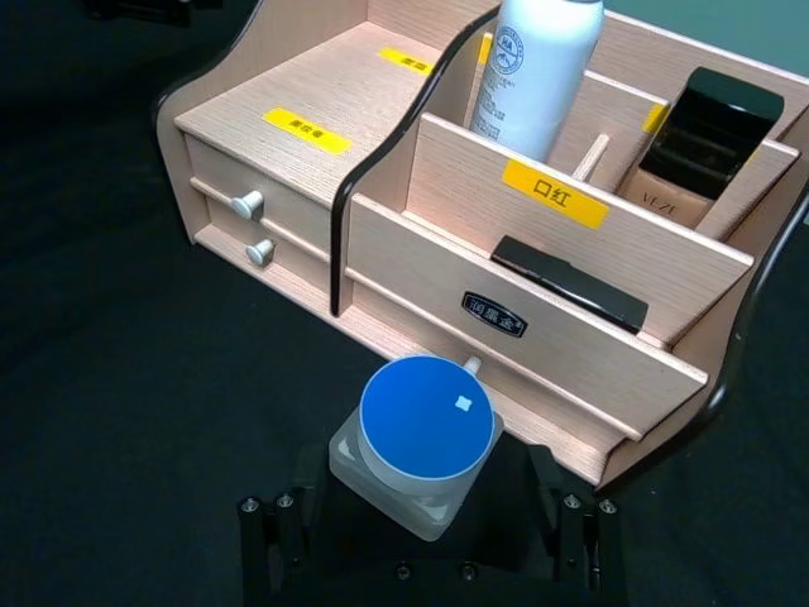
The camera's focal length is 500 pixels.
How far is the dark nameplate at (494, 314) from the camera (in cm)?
21.7
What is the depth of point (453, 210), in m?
0.27
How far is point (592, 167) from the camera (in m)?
0.24
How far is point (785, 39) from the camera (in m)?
0.35
